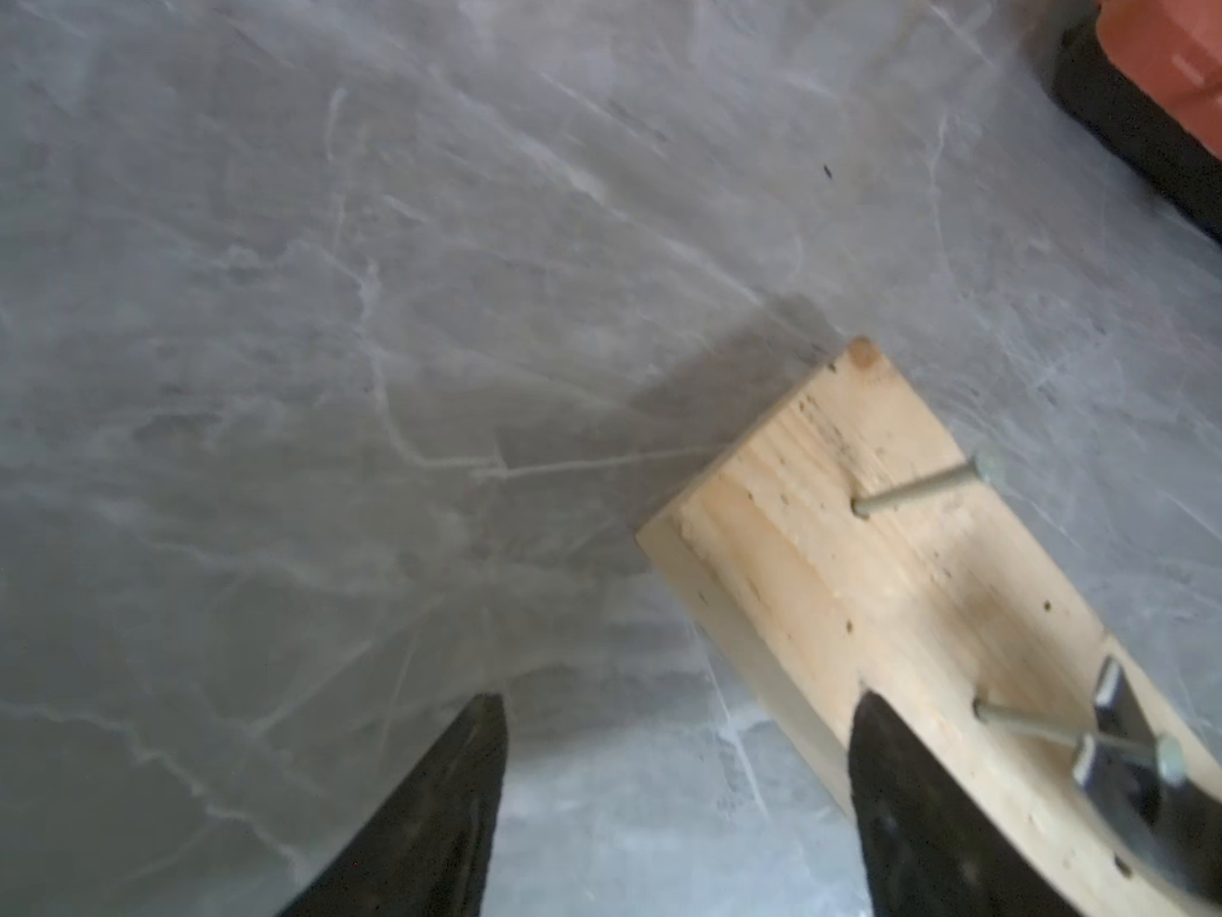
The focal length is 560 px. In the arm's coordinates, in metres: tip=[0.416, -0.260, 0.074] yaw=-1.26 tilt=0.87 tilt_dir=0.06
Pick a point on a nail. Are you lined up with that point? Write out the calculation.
Nail: at (1059, 733)
Going straight down, the gripper lands at: (612, 699)
Offset right in the picture ≈ 0.083 m
Offset up in the picture ≈ -0.004 m
Picture right, in the arm's axes = (cos(yaw), sin(yaw)) = (cos(-1.26), sin(-1.26)) = (0.306, -0.952)
Picture up, in the arm's axes = (-sin(yaw), cos(yaw)) = (0.952, 0.306)
Move = offset right * picture right + offset up * picture up = 0.083 * (0.306, -0.952) + (-0.004) * (0.952, 0.306) = (0.022, -0.080) m
New position = tip + move = (0.416, -0.260) + (0.022, -0.080) = (0.438, -0.340) m
Length of the move = sqrt(0.022^2 + (-0.080)^2) = 0.083 m
Lined up (within 0.02 m)? 0.083 >= 0.02, so no
